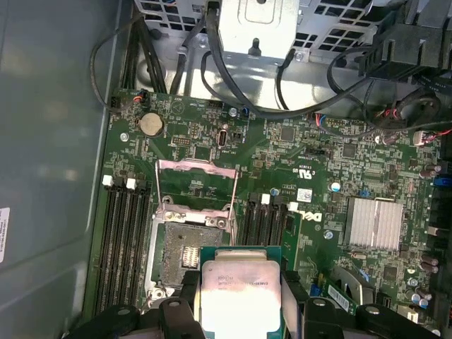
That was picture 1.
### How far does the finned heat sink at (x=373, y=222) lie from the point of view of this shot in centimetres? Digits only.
24.4

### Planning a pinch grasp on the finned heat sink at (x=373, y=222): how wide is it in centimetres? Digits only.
4.8

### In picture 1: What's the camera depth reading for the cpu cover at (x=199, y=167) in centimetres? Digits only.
25.1

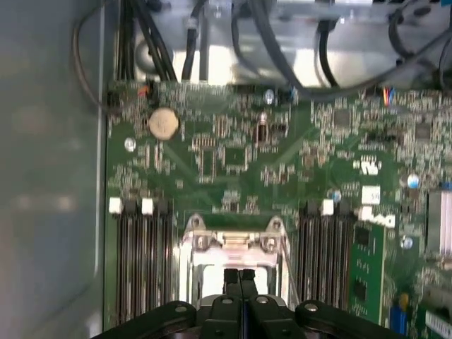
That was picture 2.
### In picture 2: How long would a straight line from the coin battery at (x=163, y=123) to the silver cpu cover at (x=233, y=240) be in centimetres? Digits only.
9.1

